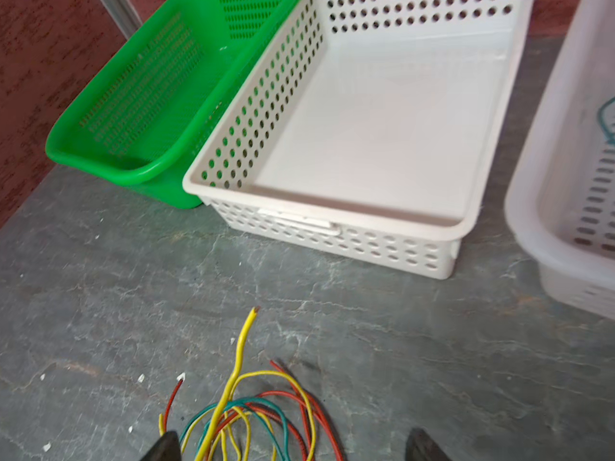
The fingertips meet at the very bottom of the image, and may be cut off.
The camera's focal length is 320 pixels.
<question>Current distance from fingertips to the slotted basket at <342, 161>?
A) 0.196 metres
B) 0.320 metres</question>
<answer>B</answer>
